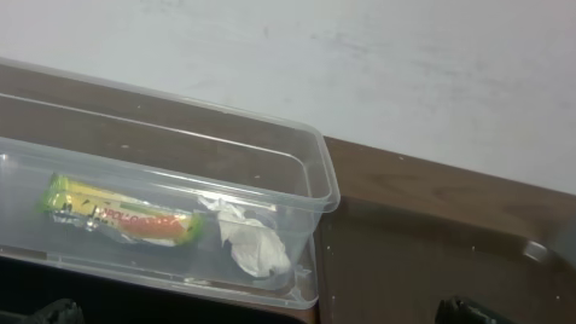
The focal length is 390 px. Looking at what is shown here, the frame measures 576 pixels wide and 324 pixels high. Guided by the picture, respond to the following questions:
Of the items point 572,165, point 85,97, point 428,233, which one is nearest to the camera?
point 85,97

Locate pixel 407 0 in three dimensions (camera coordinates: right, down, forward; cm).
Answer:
(15.6, -21.2, 53.7)

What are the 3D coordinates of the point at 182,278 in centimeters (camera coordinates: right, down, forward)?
(-8.2, 9.1, 29.7)

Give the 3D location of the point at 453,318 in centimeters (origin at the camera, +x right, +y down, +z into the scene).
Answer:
(3.7, 3.6, 9.0)

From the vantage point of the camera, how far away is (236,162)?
0.385 meters

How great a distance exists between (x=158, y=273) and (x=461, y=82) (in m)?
0.498

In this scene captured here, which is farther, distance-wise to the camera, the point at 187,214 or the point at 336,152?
the point at 336,152

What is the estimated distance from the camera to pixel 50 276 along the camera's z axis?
232 millimetres

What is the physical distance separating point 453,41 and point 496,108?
127 millimetres

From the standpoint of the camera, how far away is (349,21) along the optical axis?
54.6 cm

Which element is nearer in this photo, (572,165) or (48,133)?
(48,133)

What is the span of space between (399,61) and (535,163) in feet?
0.945

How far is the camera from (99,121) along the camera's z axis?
367 mm

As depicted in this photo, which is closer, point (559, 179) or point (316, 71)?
point (316, 71)

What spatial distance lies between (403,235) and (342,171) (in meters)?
0.132

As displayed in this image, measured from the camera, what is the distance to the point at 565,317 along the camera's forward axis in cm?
38.7

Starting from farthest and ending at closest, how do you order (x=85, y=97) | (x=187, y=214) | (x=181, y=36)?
(x=181, y=36) → (x=85, y=97) → (x=187, y=214)

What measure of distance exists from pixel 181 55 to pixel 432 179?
15.98 inches

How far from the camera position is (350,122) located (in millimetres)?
612

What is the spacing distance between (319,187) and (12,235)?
23.4 centimetres

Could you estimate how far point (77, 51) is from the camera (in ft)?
1.827

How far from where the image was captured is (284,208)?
0.878 feet

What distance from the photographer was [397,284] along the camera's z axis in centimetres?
36.2
